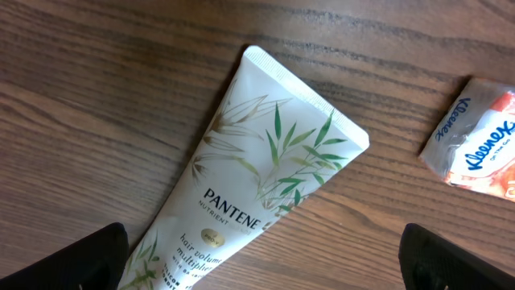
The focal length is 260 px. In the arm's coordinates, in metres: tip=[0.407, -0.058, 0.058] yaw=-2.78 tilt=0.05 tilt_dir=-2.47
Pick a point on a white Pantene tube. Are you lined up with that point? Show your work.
White Pantene tube: at (279, 142)
Going straight down, the gripper lands at: (253, 186)
Error right in the image ≈ 0.013 m
Error up in the image ≈ 0.018 m
Image right, in the arm's axes = (cos(yaw), sin(yaw)) = (cos(-2.78), sin(-2.78)) = (-0.935, -0.354)
Image up, in the arm's axes = (-sin(yaw), cos(yaw)) = (0.354, -0.935)
Move = error right · image right + error up · image up = 0.013 · (-0.935, -0.354) + 0.018 · (0.354, -0.935) = (-0.006, -0.021) m
New position = tip + move = (0.407, -0.058) + (-0.006, -0.021) = (0.401, -0.079) m
Length of the move = √((-0.006)² + (-0.021)²) = 0.022 m
Lined up (within 0.02 m)? 0.022 ≥ 0.02, so no
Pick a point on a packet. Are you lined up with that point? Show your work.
Packet: at (467, 154)
Going straight down, the gripper lands at: (253, 186)
Error right in the image ≈ 0.107 m
Error up in the image ≈ 0.013 m
Image right, in the arm's axes = (cos(yaw), sin(yaw)) = (cos(-2.78), sin(-2.78)) = (-0.935, -0.354)
Image up, in the arm's axes = (-sin(yaw), cos(yaw)) = (0.354, -0.935)
Move = error right · image right + error up · image up = 0.107 · (-0.935, -0.354) + 0.013 · (0.354, -0.935) = (-0.095, -0.050) m
New position = tip + move = (0.407, -0.058) + (-0.095, -0.050) = (0.312, -0.108) m
Length of the move = √((-0.095)² + (-0.050)²) = 0.107 m
Lined up (within 0.02 m)? 0.107 ≥ 0.02, so no
